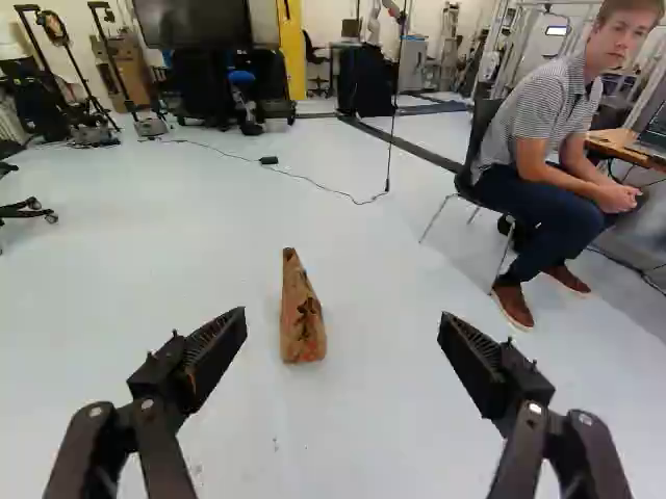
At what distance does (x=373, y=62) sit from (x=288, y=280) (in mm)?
4680

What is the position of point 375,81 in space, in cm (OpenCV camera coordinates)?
(56.5, -312.8, 432.0)

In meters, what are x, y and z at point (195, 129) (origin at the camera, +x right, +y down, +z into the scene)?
(-2.272, -2.011, 3.789)

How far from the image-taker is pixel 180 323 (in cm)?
116.7

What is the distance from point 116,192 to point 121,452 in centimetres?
293.4

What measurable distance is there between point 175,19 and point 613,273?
15.615ft

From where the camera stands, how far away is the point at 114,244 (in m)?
1.619

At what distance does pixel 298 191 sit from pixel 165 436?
2.285 m

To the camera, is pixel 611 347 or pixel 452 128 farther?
pixel 452 128

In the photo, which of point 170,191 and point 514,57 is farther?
point 514,57

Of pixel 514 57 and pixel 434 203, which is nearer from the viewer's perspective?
pixel 434 203

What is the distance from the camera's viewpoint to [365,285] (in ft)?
4.566

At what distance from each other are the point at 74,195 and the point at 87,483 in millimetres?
3172

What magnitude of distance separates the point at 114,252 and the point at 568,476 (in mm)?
2132

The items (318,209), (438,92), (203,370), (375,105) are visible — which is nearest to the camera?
(203,370)

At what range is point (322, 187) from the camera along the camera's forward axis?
2322 millimetres

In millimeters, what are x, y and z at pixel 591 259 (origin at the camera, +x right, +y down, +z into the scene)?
(1669, -4, 1632)

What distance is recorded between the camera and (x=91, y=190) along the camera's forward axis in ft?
7.327

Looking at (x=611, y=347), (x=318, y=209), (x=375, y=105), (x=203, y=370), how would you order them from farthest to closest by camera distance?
(x=375, y=105)
(x=318, y=209)
(x=611, y=347)
(x=203, y=370)

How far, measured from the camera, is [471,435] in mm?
869

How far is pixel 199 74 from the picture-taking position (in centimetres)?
316.1

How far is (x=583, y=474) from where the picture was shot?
84 millimetres

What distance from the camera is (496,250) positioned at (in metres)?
1.686
